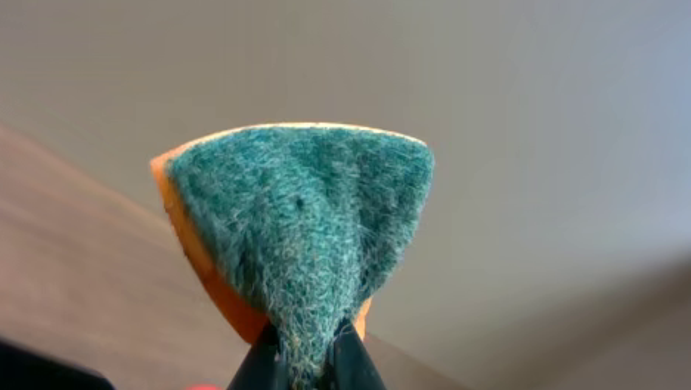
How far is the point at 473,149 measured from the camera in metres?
0.616

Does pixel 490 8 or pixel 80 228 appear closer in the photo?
pixel 80 228

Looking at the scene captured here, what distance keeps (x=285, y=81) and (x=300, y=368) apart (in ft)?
1.395

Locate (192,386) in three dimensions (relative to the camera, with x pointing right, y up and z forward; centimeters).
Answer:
(-13.4, -16.7, 41.8)

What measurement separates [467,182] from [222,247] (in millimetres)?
593

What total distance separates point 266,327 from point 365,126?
469mm

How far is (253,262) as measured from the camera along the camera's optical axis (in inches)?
3.50

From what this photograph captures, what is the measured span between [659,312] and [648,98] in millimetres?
630

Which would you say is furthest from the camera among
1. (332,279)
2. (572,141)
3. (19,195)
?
(572,141)

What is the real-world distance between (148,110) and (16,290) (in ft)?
0.658

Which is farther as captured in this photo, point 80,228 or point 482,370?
point 482,370

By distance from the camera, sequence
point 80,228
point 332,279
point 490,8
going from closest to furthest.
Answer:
point 332,279 → point 80,228 → point 490,8

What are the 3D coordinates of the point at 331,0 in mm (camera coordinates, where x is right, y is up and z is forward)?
(-13, 181, 439)

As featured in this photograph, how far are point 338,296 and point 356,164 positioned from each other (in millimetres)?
28

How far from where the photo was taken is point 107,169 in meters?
0.482

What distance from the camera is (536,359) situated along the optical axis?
1067 millimetres

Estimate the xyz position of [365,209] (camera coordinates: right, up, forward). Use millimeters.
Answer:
(4, -3, 99)

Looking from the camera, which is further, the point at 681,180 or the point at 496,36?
the point at 681,180

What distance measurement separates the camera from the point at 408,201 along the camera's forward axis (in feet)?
0.333

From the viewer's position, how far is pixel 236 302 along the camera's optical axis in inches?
3.58

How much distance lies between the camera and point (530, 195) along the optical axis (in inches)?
27.93

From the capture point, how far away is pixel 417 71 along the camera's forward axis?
0.516 meters

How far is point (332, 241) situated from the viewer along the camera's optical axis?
93 millimetres
